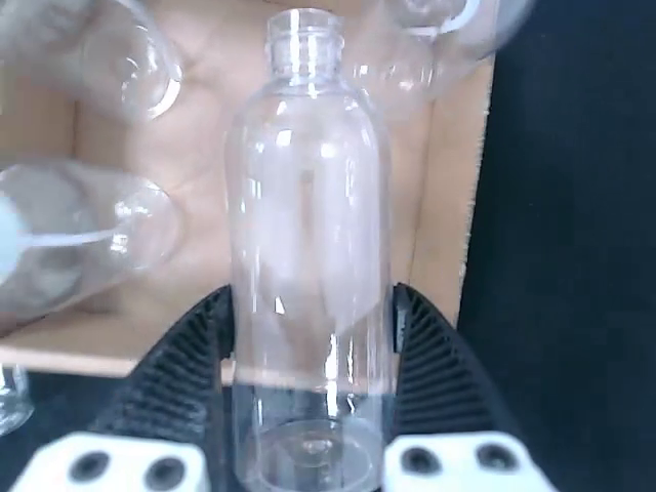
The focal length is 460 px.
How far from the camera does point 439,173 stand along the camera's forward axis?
0.180m

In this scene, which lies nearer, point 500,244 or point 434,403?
point 434,403

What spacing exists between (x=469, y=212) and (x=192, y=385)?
0.333 ft

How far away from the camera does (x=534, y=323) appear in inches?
8.44

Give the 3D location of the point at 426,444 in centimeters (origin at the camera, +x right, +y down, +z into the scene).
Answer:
(1.7, 3.4, 7.8)

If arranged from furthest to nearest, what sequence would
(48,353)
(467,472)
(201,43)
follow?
(201,43) > (48,353) > (467,472)

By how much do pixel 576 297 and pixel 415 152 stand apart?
0.333 feet

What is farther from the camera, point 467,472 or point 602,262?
point 602,262

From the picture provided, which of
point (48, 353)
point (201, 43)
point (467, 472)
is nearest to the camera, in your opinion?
point (467, 472)

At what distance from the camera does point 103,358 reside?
0.156m

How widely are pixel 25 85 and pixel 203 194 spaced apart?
72 mm

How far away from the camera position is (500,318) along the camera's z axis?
0.212 meters

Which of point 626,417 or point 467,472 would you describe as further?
point 626,417

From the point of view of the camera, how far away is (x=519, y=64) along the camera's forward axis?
0.201 metres

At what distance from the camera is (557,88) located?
203 mm

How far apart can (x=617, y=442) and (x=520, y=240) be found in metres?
0.111

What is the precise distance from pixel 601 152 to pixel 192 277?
0.188m

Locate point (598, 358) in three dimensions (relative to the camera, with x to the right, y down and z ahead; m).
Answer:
(0.129, 0.055, 0.219)

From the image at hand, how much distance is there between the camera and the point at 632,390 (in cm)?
22.1

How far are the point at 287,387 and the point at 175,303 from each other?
0.298 ft

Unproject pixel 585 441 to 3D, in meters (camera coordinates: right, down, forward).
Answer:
(0.125, 0.095, 0.221)

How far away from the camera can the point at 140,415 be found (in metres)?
0.086

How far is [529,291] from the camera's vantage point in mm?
212
